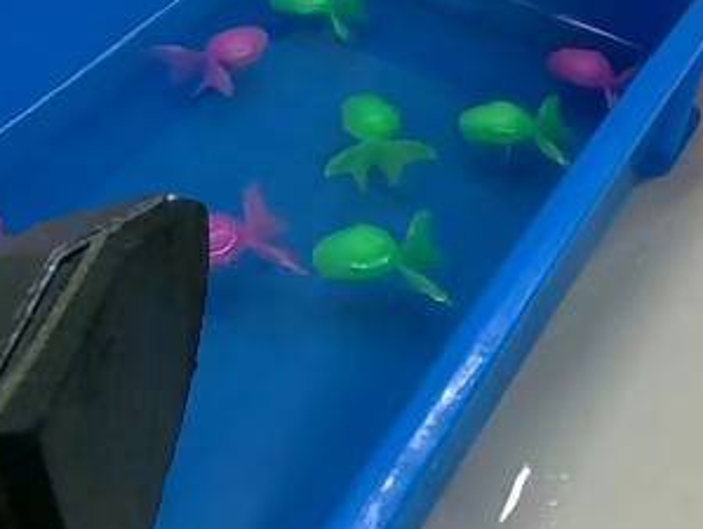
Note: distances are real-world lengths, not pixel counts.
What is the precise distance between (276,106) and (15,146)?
8.9cm

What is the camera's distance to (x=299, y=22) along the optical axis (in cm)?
37.3

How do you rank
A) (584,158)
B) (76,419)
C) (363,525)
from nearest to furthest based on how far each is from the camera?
(76,419) < (363,525) < (584,158)

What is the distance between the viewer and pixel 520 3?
355mm

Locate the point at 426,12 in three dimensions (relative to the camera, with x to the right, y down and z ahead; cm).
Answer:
(3.1, -10.3, 37.8)

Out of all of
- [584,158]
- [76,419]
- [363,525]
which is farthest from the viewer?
[584,158]

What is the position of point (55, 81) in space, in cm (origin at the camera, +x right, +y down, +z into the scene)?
(-9.4, -5.9, 30.9)

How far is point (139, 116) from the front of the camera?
334 millimetres

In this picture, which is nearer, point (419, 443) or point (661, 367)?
point (419, 443)

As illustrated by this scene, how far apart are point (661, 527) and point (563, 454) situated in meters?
0.034

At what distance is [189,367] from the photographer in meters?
0.095

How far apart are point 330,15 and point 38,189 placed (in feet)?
0.441

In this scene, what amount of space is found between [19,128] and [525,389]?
0.177 meters

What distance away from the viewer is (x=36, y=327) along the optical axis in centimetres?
6.7

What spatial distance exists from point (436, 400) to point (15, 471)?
0.132m

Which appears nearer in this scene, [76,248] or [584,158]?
[76,248]

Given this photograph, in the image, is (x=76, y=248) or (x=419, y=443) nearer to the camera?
(x=76, y=248)

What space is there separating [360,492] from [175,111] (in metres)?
0.204

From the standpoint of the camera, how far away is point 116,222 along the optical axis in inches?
3.12

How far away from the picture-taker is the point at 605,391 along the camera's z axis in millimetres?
280

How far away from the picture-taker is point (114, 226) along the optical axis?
0.256ft

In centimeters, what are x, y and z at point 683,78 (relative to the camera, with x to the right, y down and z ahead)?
(10.4, -5.8, 28.1)

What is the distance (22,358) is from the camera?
6.5 centimetres
